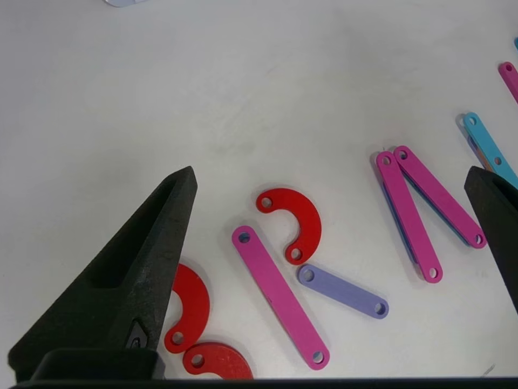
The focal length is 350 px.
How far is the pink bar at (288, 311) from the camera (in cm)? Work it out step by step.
Real size ≈ 13.0 cm
Opposite edges: (237, 228), (323, 367)
Apparent size = √((323 - 237)² + (367 - 228)²) = 163 px
Depth = focal length · real size / apparent size = 350 · 13.0 / 163 = 27.9 cm
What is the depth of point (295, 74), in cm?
33.9
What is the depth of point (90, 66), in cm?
29.2
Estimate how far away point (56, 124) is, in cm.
27.5
